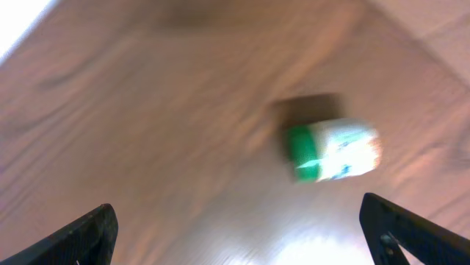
the green-capped white bottle at (331, 150) left-right offset	right by 4 inches
depth at the green-capped white bottle at (331, 150)	10 inches
